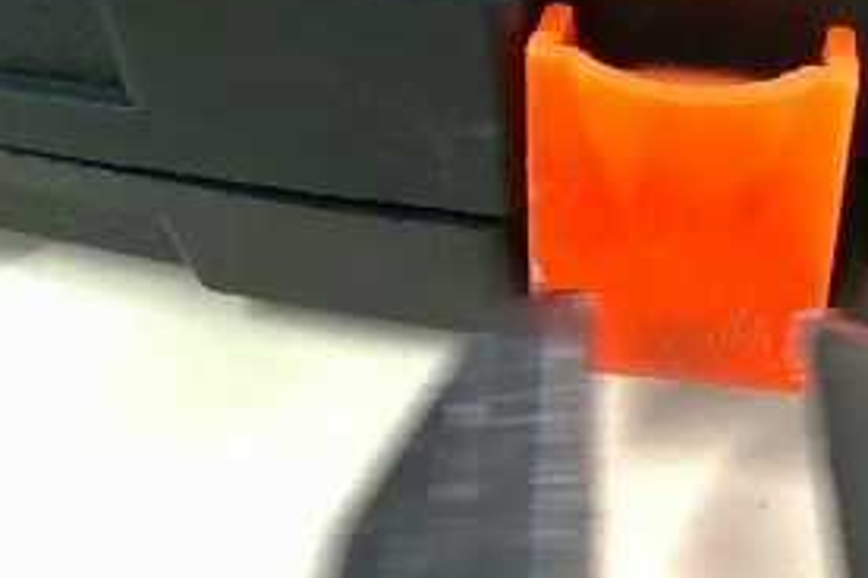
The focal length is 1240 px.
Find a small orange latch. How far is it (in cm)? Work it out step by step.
Location: (687, 190)
Edges: (529, 186), (836, 211)
Size in the image = sqrt((836 - 529)^2 + (211 - 186)^2) = 308 px
Real size: about 2.6 cm
Distance = focal length * real size / size in the image = 1240 * 2.6 / 308 = 10.5 cm
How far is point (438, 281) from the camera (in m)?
0.135
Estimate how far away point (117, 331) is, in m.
0.152
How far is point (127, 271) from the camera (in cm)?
15.8
